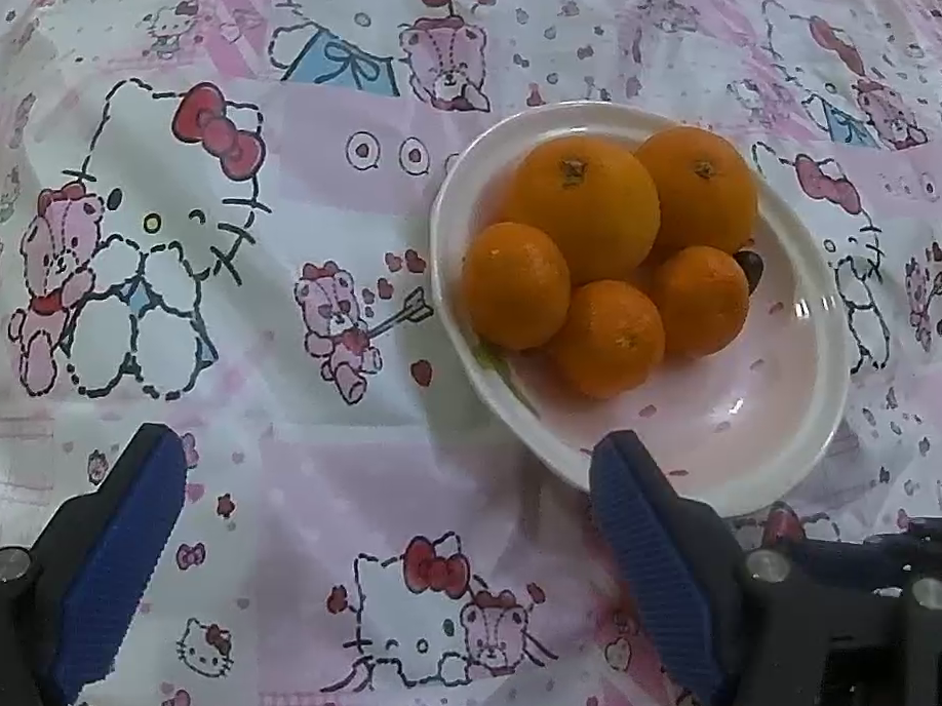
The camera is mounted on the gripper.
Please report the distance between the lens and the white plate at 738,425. Looks like 23 cm.
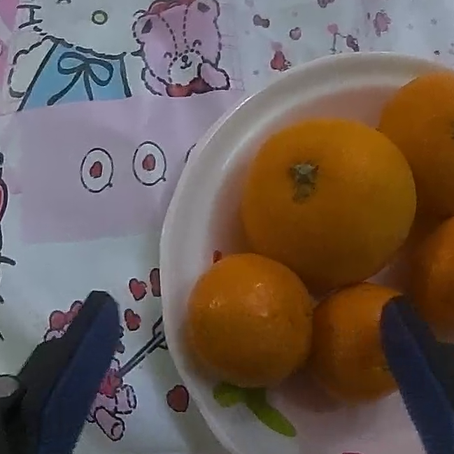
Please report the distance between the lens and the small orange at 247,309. Looks like 12 cm.
